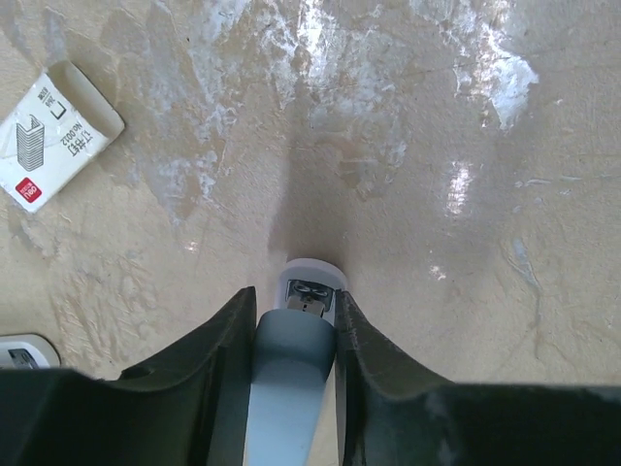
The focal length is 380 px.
How far into the scene is the spot at <568, 230>, counting from the camera? -> 14.7 cm
Is the spot at <245, 113> at a shallower depth than the spot at <212, 296>? True or false? -> True
What's the distance to the spot at <564, 230> from the camera position? -> 14.7 cm
From the spot at <245, 113>, how far is the spot at <521, 388>? -> 13.5 cm
Looking at this photo, what's the depth of the spot at <588, 192>? -> 14.0 cm
Work out how far the spot at <521, 388> is from the camera's viewpoint. -> 3.3 cm
